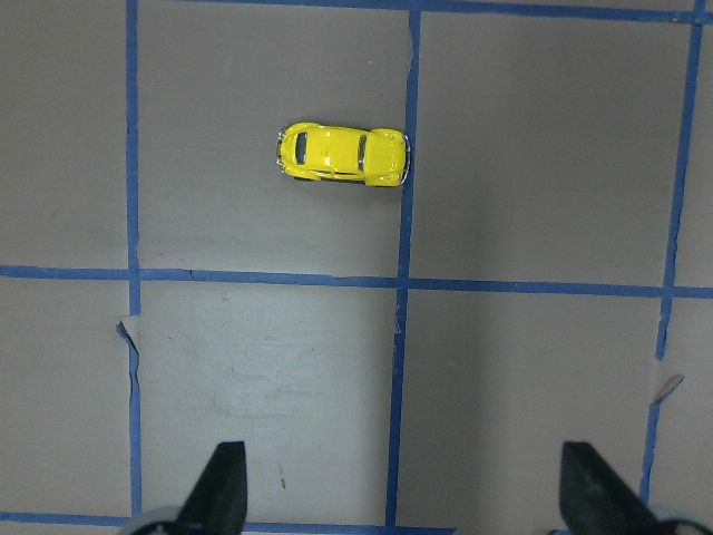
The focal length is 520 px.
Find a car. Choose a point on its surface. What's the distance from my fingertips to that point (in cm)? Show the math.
Where the fingertips would meet: at (399, 454), depth ≈ 16.0 cm
Car: at (315, 151), depth ≈ 41.8 cm
Forward = object depth - fingertip depth = 41.8 - 16.0 = 25.8 cm
Right of the fingertips ≈ -4.9 cm
Down from the fingertips ≈ -15.2 cm
Total distance = sqrt(forward^2 + right^2 + down^2) = sqrt(25.8^2 + (-4.9)^2 + (-15.2)^2) = 30.3 cm
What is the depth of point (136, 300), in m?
0.46
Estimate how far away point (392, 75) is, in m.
0.44
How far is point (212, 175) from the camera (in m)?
0.45
